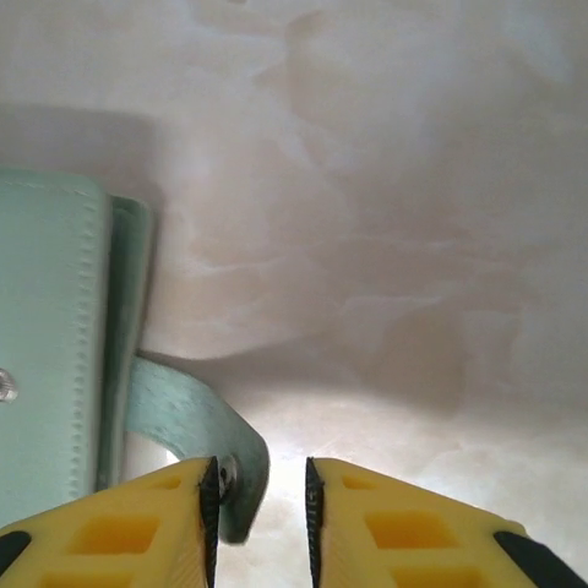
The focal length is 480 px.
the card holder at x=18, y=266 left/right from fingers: Left by 2.1 in
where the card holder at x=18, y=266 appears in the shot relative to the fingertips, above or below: Above
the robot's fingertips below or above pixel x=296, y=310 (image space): Below
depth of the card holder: 4.2 in
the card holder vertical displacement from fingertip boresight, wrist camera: Up by 1.3 in
